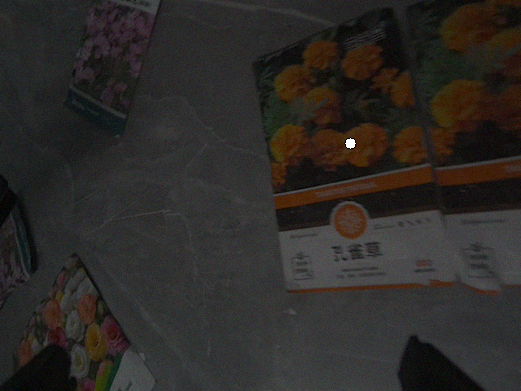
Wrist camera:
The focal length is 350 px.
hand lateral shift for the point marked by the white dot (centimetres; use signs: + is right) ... 8.7
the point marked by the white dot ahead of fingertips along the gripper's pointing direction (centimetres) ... 16.6
